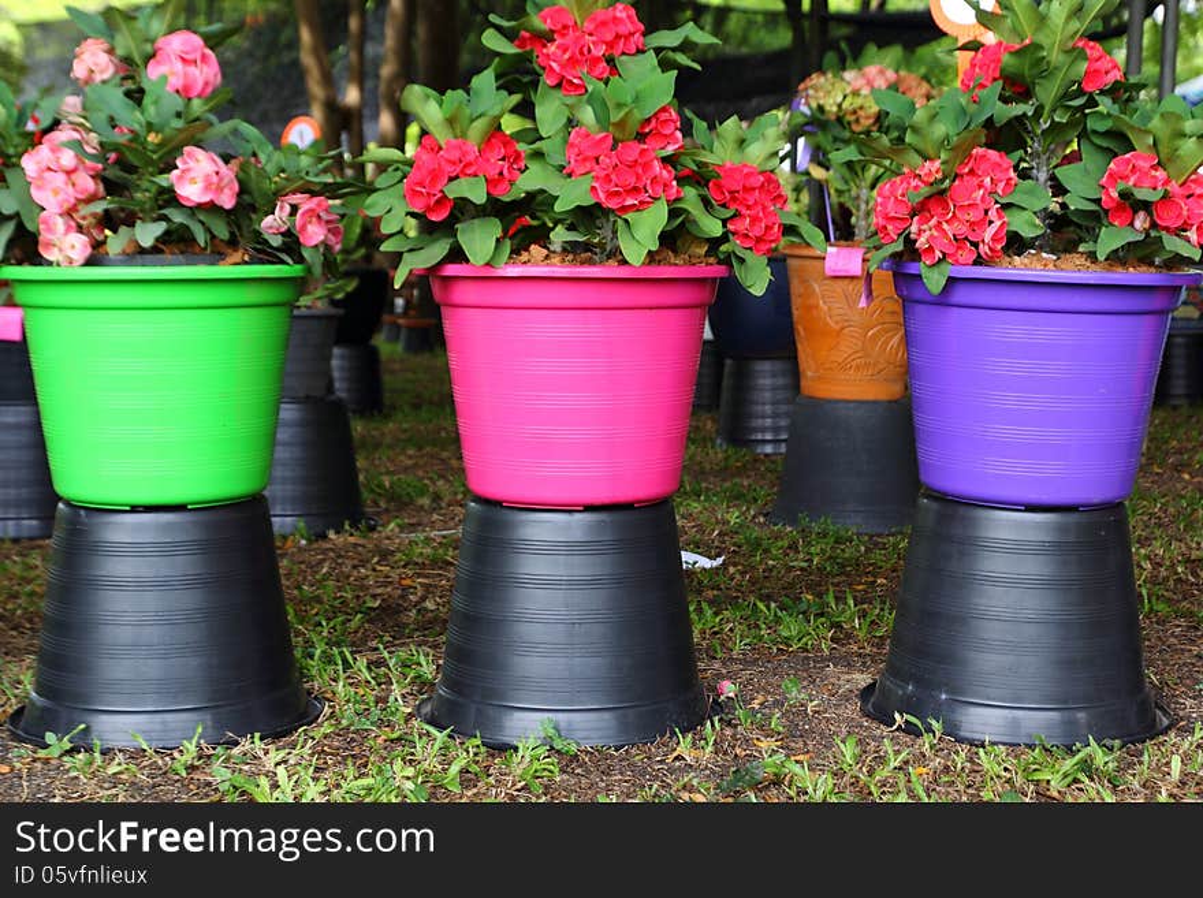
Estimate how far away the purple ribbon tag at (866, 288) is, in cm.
310.4
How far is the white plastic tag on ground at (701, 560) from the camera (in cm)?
454.9
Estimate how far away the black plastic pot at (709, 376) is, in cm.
830.9
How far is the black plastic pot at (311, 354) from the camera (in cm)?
513.3
